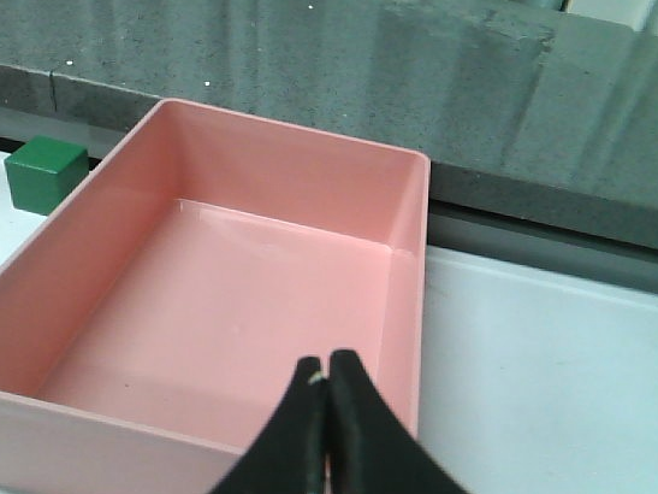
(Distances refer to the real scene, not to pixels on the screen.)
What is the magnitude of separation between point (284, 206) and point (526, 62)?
43.4cm

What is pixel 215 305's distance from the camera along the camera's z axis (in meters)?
0.47

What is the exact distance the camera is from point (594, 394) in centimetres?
47.0

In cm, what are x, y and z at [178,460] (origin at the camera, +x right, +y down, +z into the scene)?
(-7.0, 9.9, 27.8)

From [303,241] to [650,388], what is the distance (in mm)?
312

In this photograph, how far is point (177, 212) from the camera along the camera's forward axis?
54.9 centimetres

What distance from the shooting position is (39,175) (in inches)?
19.63

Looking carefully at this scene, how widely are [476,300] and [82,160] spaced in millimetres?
374

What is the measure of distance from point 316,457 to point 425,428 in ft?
1.18

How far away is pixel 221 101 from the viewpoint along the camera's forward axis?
1.784ft

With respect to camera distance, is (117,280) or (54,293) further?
(117,280)

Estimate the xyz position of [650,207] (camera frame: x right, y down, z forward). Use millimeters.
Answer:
(282, -34, 527)

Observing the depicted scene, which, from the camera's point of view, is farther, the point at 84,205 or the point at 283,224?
the point at 283,224

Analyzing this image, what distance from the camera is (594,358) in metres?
0.50

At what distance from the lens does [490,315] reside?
0.52m

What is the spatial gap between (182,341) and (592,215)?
14.63 inches

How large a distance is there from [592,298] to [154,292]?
39.8 centimetres

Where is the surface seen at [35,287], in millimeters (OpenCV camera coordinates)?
(-177, 24, 359)

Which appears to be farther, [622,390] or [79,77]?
[79,77]

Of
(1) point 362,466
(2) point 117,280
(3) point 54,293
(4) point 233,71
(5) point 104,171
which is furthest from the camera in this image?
(4) point 233,71

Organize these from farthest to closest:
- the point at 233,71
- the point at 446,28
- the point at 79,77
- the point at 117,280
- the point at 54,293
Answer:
the point at 446,28 → the point at 233,71 → the point at 79,77 → the point at 117,280 → the point at 54,293

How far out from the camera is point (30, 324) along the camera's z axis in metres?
0.36

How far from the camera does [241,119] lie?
0.51 meters
